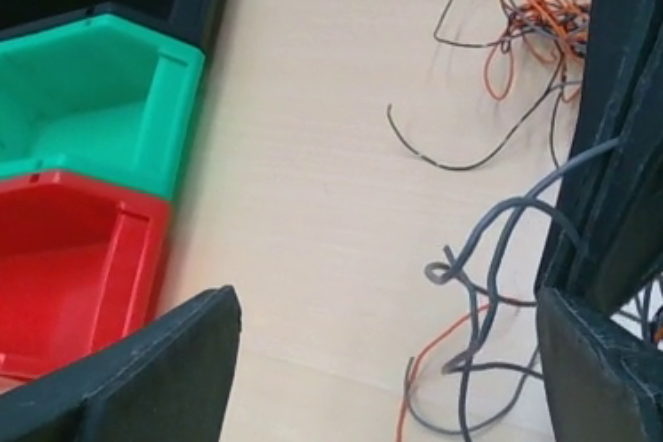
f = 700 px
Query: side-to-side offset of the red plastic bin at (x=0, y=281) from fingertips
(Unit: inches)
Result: 11.3in left.
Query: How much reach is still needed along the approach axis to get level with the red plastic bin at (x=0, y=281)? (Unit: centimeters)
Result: About 19.7cm.
